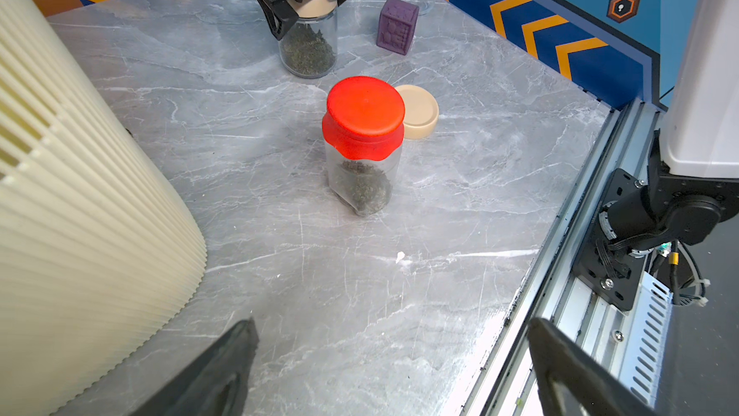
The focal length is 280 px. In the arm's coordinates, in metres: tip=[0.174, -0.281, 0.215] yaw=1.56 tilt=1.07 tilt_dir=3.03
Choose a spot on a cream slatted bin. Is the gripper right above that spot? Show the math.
Cream slatted bin: pixel (104, 249)
Spot straight below the gripper: (355, 361)
Gap right in the image: about -0.143 m
Gap up in the image: about 0.041 m
Image right, in the arm's axes = (cos(yaw), sin(yaw)) = (cos(1.56), sin(1.56)) = (0.011, 1.000)
Image up, in the arm's axes = (-sin(yaw), cos(yaw)) = (-1.000, 0.011)
Move = gap right * image right + gap up * image up = -0.143 * (0.011, 1.000) + 0.041 * (-1.000, 0.011) = (-0.043, -0.143) m
New position = tip + move = (0.174, -0.281) + (-0.043, -0.143) = (0.131, -0.424) m
Length of the move = sqrt((-0.043)^2 + (-0.143)^2) = 0.149 m
Lined up (within 0.02 m)? 0.149 >= 0.02, so no
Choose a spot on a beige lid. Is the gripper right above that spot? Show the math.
Beige lid: pixel (418, 100)
Spot straight below the gripper: (355, 361)
Gap right in the image: about 0.068 m
Gap up in the image: about 0.303 m
Image right, in the arm's axes = (cos(yaw), sin(yaw)) = (cos(1.56), sin(1.56)) = (0.011, 1.000)
Image up, in the arm's axes = (-sin(yaw), cos(yaw)) = (-1.000, 0.011)
Move = gap right * image right + gap up * image up = 0.068 * (0.011, 1.000) + 0.303 * (-1.000, 0.011) = (-0.302, 0.071) m
New position = tip + move = (0.174, -0.281) + (-0.302, 0.071) = (-0.128, -0.210) m
Length of the move = sqrt((-0.302)^2 + 0.071^2) = 0.310 m
Lined up (within 0.02 m)? 0.310 >= 0.02, so no
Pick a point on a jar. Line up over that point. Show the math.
Jar: pixel (362, 121)
Spot straight below the gripper: (355, 361)
Gap right in the image: about -0.015 m (measured parallel to the ground, though from here the point appears right of the landing spot)
Gap up in the image: about 0.146 m
Image right, in the arm's axes = (cos(yaw), sin(yaw)) = (cos(1.56), sin(1.56)) = (0.011, 1.000)
Image up, in the arm's axes = (-sin(yaw), cos(yaw)) = (-1.000, 0.011)
Move = gap right * image right + gap up * image up = -0.015 * (0.011, 1.000) + 0.146 * (-1.000, 0.011) = (-0.146, -0.013) m
New position = tip + move = (0.174, -0.281) + (-0.146, -0.013) = (0.028, -0.294) m
Length of the move = sqrt((-0.146)^2 + (-0.013)^2) = 0.147 m
Lined up before moving (within 0.02 m)? 0.147 >= 0.02, so no
